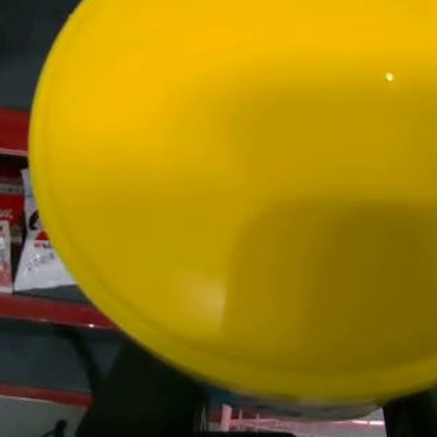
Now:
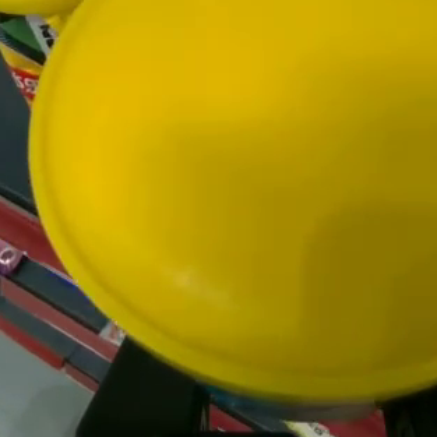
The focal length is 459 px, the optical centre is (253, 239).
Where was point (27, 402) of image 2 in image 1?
out of view
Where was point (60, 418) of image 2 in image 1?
out of view
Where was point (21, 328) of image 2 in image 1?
out of view
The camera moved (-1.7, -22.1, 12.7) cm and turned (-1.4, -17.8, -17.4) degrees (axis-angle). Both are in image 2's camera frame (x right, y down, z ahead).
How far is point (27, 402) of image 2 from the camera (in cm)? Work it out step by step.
In image 1: out of view, so can't triangulate
Estimated depth: about 115.6 cm
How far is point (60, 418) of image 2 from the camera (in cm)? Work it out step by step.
In image 1: out of view, so can't triangulate
Estimated depth: about 113.2 cm
